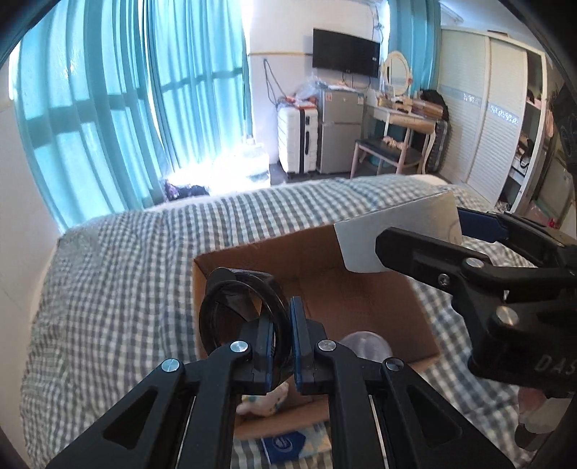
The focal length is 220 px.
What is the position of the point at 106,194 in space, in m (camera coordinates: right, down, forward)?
(-0.908, -0.276, 0.879)

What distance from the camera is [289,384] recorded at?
0.235 metres

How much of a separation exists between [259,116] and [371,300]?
2.080 metres

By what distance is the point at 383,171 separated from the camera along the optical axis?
1.886m

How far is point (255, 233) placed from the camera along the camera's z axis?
388 mm

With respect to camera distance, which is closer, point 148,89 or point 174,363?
point 174,363

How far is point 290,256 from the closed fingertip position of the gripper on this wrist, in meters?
0.146

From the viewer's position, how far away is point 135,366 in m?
0.226

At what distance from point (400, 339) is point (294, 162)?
1819 millimetres

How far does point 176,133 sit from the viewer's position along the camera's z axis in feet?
5.899

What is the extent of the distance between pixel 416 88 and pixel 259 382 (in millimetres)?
2923

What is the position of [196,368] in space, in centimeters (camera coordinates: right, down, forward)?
(-3.1, 4.5, 6.9)

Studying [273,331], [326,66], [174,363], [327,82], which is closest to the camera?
[174,363]

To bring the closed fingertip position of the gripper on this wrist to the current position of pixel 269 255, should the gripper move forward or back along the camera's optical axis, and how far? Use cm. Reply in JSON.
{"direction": "forward", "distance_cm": 13.0}

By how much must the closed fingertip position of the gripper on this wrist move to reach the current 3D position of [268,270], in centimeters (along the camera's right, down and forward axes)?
(-1.4, -0.6, 15.1)

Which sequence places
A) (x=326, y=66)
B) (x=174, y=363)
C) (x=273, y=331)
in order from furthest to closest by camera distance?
(x=326, y=66)
(x=273, y=331)
(x=174, y=363)

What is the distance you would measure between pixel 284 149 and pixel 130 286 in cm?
178.7

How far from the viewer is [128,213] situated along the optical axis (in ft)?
1.560

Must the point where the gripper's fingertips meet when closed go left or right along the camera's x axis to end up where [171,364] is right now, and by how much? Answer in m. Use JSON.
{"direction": "left", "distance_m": 0.038}

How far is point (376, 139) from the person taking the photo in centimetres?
155.1

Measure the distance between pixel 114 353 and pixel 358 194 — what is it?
520 mm

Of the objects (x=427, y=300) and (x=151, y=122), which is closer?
(x=427, y=300)

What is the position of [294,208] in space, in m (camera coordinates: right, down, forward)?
(0.029, -0.077, 0.436)

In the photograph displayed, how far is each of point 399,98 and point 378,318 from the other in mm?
2412

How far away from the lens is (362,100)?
154.6 centimetres

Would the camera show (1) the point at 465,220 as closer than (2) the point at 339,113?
Yes

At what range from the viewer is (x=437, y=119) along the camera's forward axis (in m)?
1.604
